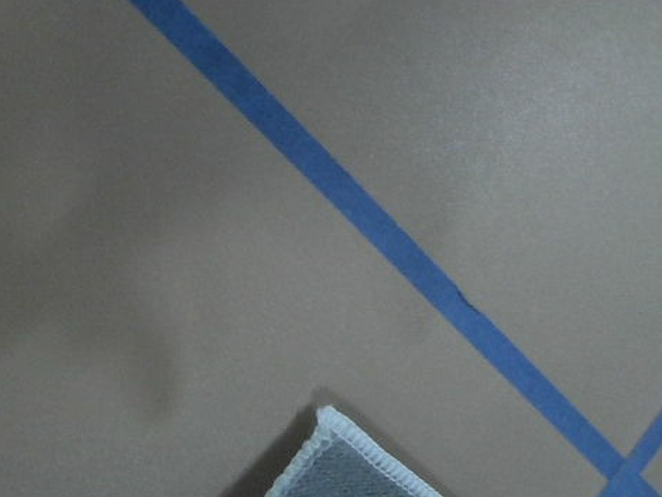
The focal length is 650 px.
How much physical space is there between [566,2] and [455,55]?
0.045 meters

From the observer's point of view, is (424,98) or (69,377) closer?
(69,377)

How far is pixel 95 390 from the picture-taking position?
183 millimetres

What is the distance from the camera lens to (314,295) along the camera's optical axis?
0.199m

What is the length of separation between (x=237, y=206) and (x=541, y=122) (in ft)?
0.342

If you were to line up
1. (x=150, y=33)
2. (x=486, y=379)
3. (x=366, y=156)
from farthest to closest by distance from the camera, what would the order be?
(x=486, y=379)
(x=366, y=156)
(x=150, y=33)

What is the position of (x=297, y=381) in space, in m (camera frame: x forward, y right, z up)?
(0.200, -0.010, -0.040)

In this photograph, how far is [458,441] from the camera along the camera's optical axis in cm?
22.0

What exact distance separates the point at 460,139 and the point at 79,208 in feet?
0.379

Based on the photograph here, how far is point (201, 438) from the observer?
0.194m

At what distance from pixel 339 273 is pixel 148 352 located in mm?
60

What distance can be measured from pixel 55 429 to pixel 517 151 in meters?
0.162

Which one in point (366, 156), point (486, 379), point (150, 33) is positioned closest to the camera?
point (150, 33)

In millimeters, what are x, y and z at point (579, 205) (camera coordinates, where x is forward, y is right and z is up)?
(224, 85, 15)

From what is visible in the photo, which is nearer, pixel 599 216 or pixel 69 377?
pixel 69 377

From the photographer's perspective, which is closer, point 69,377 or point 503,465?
point 69,377

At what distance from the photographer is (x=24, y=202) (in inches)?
6.76

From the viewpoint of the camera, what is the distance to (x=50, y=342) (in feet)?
0.584

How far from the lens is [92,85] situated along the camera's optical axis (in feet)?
0.567

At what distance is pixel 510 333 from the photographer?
221 mm

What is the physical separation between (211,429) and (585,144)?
0.153 meters

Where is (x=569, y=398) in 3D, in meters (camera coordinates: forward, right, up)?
(0.232, 0.084, -0.053)

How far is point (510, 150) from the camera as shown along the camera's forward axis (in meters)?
0.213
